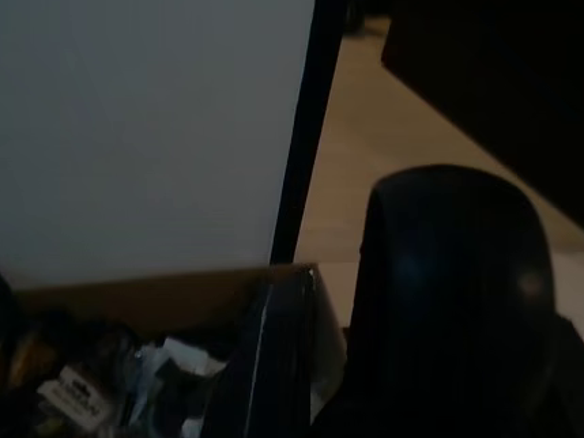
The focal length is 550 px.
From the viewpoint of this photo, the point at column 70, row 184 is 55.4 cm away.
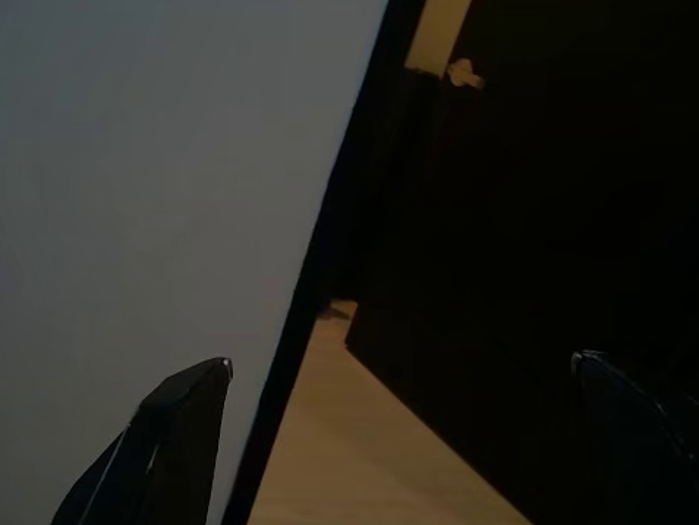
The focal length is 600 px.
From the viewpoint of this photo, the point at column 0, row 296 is 49.6 cm away.
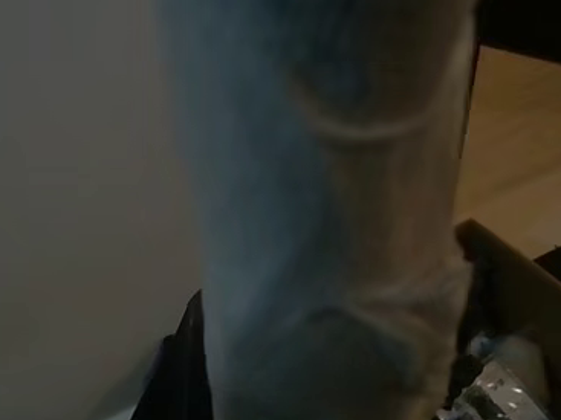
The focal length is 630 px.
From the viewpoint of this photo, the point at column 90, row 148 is 48.3 cm away.
